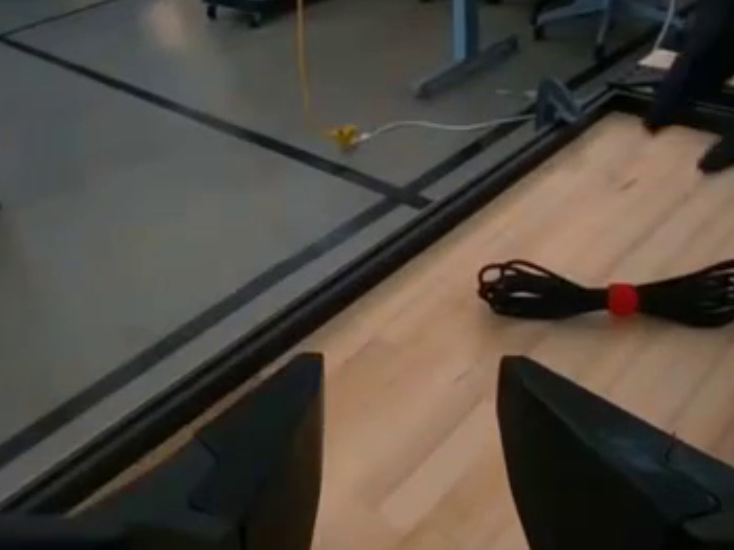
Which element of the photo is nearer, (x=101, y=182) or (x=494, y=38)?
(x=101, y=182)

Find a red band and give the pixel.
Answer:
(620, 289)

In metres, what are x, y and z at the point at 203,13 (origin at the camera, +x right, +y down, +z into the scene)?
(-1.041, -1.666, 4.284)

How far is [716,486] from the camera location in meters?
0.065

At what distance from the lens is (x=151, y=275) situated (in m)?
2.022

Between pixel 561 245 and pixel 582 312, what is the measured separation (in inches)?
3.53

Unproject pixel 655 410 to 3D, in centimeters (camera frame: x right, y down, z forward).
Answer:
(16.9, 8.0, 39.7)

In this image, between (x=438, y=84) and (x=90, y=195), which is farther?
(x=438, y=84)

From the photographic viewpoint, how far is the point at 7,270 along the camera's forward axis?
2105mm

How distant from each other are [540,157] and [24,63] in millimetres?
3939

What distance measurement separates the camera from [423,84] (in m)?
3.025

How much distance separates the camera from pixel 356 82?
3.154 m

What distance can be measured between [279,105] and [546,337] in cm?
272.8

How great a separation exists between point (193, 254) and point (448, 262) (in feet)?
5.512

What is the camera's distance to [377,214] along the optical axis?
2.204 metres

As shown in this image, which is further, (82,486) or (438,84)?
(438,84)

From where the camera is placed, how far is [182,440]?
1.350 feet

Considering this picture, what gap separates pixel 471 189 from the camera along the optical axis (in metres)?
0.590
